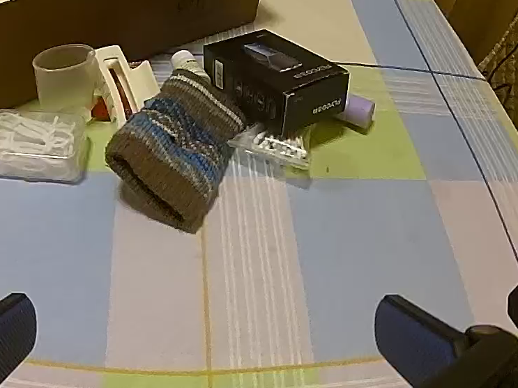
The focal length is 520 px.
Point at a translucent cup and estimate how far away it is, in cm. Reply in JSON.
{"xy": [62, 74], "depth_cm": 41.8}
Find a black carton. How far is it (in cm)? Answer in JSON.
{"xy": [277, 79], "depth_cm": 44.1}
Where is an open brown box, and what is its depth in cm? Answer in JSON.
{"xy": [107, 10], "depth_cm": 46.3}
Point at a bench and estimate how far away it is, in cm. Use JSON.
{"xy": [149, 260], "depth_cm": 38.9}
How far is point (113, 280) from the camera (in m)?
0.37
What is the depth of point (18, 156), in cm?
41.0
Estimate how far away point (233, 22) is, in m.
0.59
